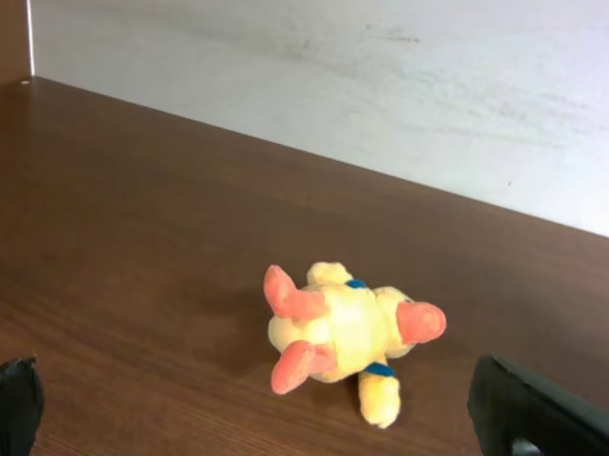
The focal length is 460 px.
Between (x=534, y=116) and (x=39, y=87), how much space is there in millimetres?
669

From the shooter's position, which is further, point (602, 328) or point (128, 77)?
point (128, 77)

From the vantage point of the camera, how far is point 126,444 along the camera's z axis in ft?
0.797

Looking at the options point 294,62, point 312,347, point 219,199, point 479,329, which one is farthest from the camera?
point 294,62

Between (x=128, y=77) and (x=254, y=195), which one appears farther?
(x=128, y=77)

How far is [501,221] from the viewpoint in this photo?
1.919 ft

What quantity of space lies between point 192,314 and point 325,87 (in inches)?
14.75

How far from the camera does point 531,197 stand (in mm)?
609

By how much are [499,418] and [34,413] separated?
92 millimetres

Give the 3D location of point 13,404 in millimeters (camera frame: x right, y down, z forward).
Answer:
(-55, 33, 80)

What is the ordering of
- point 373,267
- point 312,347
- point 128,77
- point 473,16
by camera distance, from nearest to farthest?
point 312,347 → point 373,267 → point 473,16 → point 128,77

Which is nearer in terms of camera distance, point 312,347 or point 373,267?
point 312,347

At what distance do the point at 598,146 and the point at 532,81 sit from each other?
11.1 cm

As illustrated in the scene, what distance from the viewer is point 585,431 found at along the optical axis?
0.068 metres

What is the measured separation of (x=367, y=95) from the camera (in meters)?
0.589

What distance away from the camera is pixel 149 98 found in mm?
652

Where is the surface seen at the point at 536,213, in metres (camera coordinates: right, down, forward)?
(0.298, -0.019, 0.618)

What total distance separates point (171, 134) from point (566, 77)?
476 millimetres

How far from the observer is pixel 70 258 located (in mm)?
354

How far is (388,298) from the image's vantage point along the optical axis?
1.056 ft

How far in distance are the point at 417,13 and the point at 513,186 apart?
0.248m

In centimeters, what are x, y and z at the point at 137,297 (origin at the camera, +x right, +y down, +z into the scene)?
(-12.8, 5.3, 33.7)

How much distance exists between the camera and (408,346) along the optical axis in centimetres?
31.6
